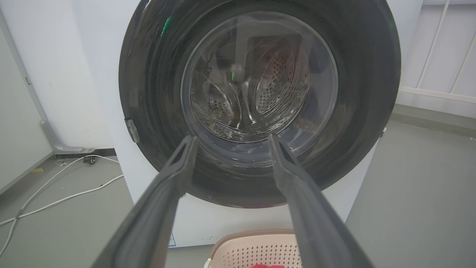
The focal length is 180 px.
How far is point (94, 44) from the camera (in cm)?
30.1
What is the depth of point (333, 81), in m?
0.348
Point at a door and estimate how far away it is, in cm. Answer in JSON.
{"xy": [156, 74], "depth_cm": 31.0}
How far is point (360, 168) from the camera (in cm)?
47.0
